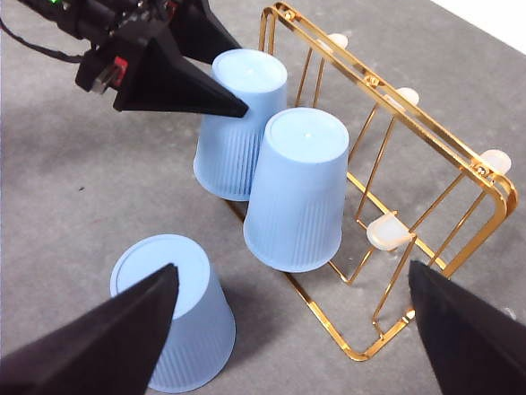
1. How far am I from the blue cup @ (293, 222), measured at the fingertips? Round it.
The blue cup @ (293, 222) is 0.16 meters away.
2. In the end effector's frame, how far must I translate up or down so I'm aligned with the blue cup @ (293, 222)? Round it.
It's 0.06 meters down.
